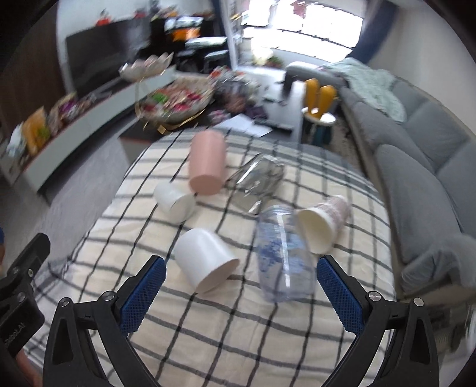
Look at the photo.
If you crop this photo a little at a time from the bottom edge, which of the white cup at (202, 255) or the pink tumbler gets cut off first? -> The white cup
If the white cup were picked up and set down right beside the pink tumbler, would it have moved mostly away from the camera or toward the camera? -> Away from the camera
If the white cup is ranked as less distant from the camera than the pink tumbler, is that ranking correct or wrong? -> Correct
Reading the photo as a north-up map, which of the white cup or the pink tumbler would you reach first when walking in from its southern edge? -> The white cup
